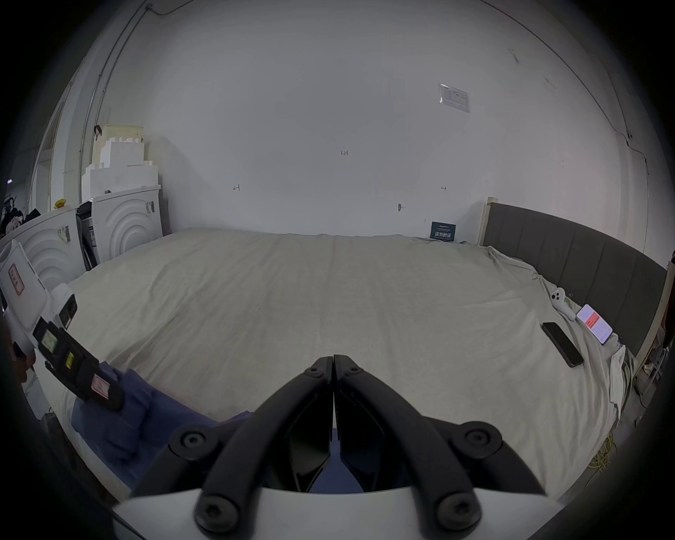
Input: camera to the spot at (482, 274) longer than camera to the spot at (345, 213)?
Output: No.
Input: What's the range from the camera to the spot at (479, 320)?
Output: 37.1 centimetres.
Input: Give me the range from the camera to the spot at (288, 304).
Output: 40.8 centimetres.
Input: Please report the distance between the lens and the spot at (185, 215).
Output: 109.2 centimetres.
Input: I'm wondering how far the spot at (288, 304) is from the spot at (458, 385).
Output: 34.9 centimetres.
